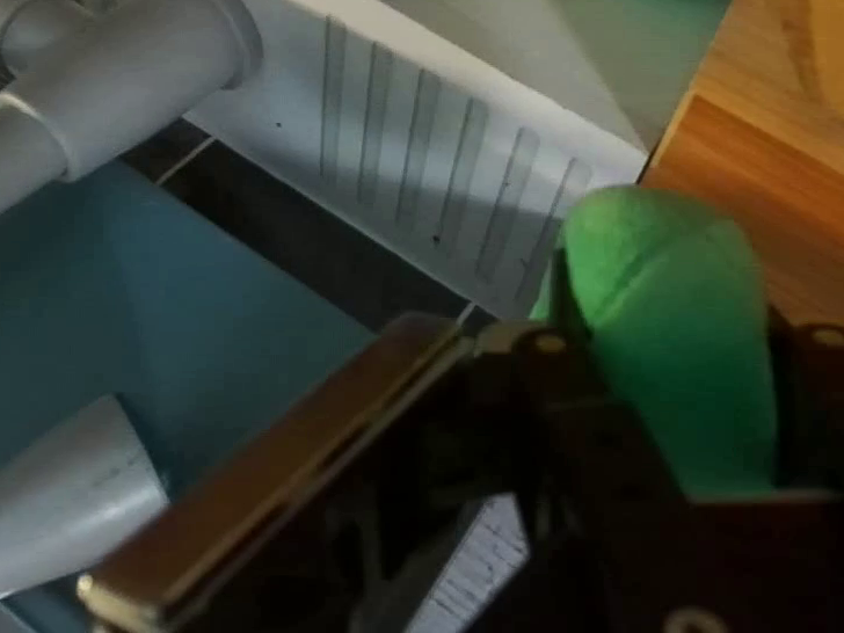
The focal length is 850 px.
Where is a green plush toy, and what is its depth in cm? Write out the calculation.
Pixel: (663, 269)
Opposite edges: (596, 358), (765, 327)
Apparent size = √((765 − 596)² + (358 − 327)²) = 172 px
Actual size ≈ 2.6 cm
Depth = focal length × actual size / apparent size = 850 × 2.6 / 172 = 12.8 cm
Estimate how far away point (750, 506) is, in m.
0.094
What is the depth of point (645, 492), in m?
0.087
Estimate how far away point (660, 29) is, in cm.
27.2
